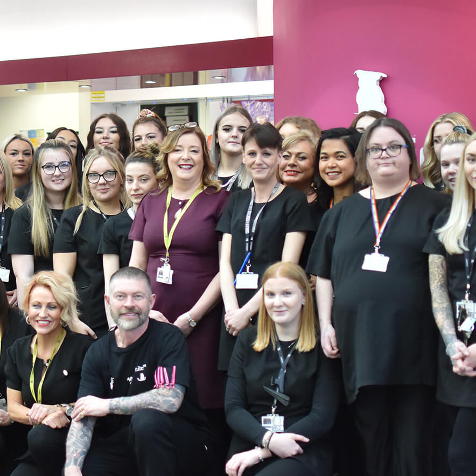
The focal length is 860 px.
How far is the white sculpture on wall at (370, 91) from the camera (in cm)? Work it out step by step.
Edges: (370, 71), (370, 110)
Physical span ≈ 18.9 cm
Span in the image = 110 - 71 = 39 px
Depth = focal length × physical span / span in the image = 860 × 18.9 / 39 = 416.8 cm
